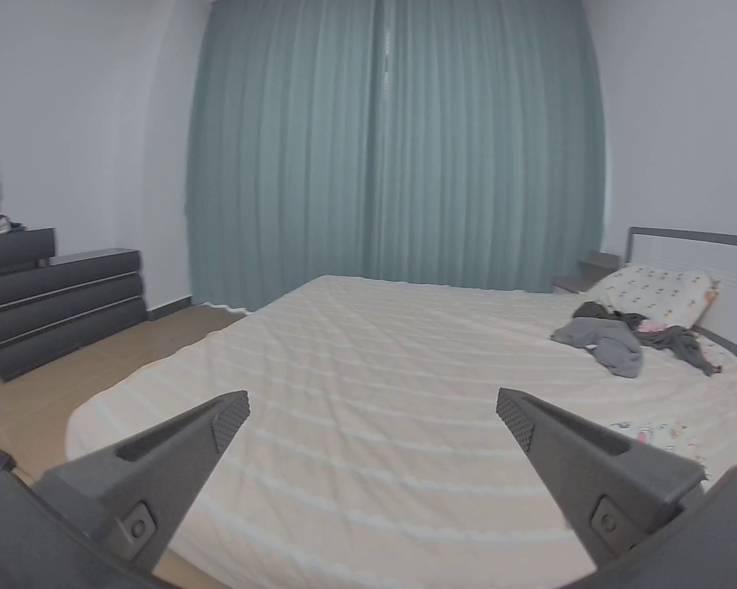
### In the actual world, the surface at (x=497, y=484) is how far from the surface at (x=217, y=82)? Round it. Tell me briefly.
About 2.8 meters, straight-line.

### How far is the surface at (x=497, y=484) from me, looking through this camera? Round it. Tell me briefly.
That's 0.3 meters.

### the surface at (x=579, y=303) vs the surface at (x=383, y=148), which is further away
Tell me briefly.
The surface at (x=383, y=148), by depth.

